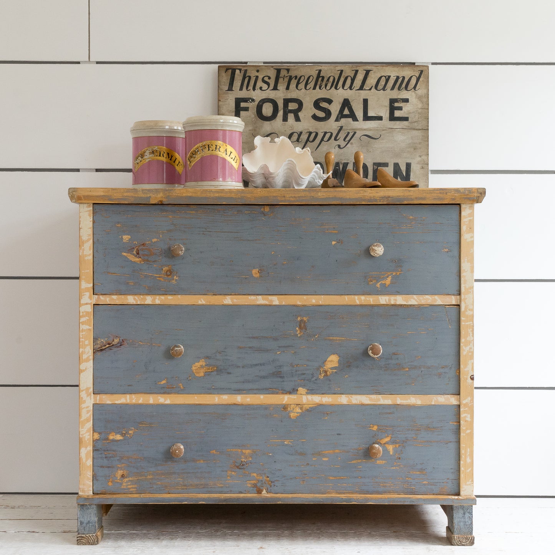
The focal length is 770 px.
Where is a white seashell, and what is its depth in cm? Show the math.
Location: (280, 165)
Edge pixels: (242, 158), (330, 174)
Span in pixels = √((330 - 242)² + (174 - 158)²) = 89 px
Real span ≈ 23.8 cm
Depth = focal length · real span / span in pixels = 770 · 23.8 / 89 = 205.9 cm
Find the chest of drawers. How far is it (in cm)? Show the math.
Location: (277, 350)
Edge pixels: (80, 350), (471, 350)
Span in pixels = 471 - 80 = 391 px
Real span ≈ 95.4 cm
Depth = focal length · real span / span in pixels = 770 · 95.4 / 391 = 187.9 cm
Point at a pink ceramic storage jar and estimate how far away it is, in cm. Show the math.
Location: (213, 151)
Edge pixels: (212, 115), (214, 187)
Span in pixels = √((214 - 212)² + (187 - 115)²) = 72 px
Real span ≈ 18.0 cm
Depth = focal length · real span / span in pixels = 770 · 18.0 / 72 = 192.5 cm
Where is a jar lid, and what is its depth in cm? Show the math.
Location: (214, 123)
Edge pixels: (183, 123), (244, 123)
Span in pixels = 244 - 183 = 61 px
Real span ≈ 15.4 cm
Depth = focal length · real span / span in pixels = 770 · 15.4 / 61 = 194.4 cm
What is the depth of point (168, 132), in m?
1.986
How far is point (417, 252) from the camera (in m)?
1.874
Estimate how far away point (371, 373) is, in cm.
187.5
